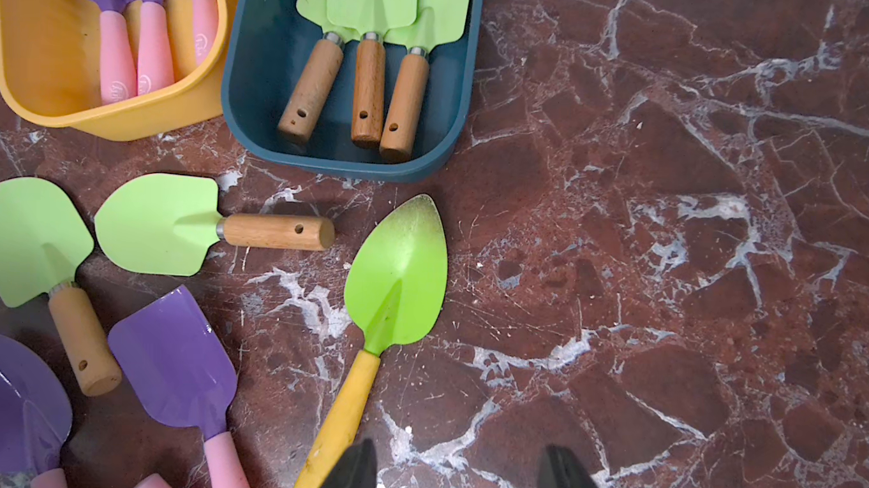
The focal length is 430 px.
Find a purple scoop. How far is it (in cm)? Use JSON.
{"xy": [164, 344], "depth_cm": 30.9}
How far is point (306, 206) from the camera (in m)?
0.338
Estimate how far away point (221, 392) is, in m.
0.310
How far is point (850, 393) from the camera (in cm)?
29.5
